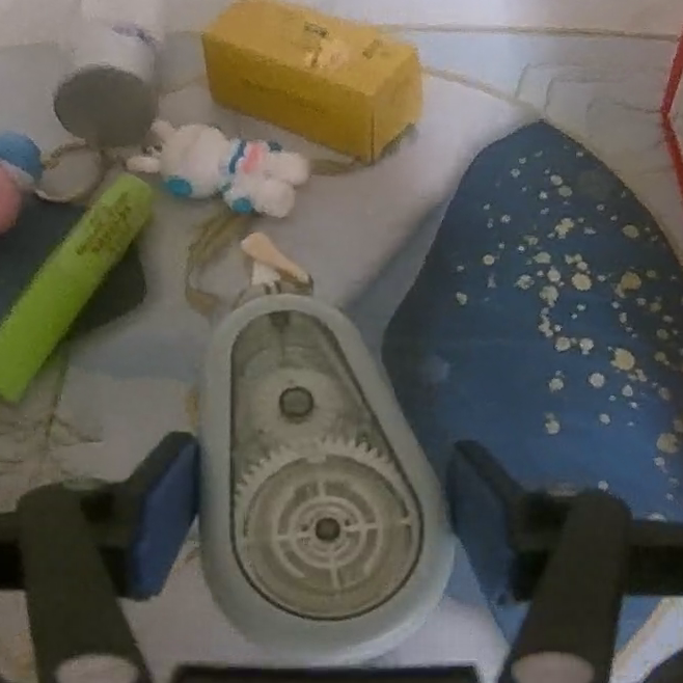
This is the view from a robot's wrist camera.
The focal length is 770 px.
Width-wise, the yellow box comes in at 4.1 cm.
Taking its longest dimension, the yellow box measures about 8.0 cm.
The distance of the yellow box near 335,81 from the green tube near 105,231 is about 8.6 cm.
